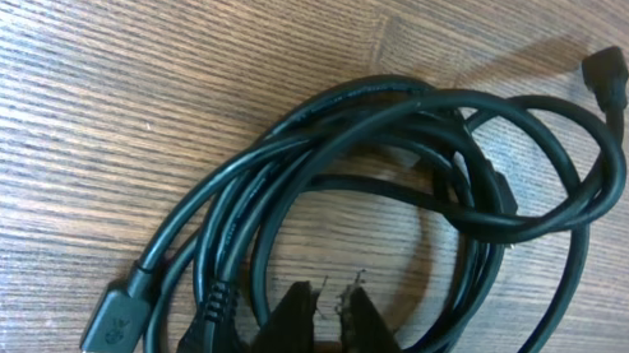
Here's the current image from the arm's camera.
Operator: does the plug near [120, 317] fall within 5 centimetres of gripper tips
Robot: no
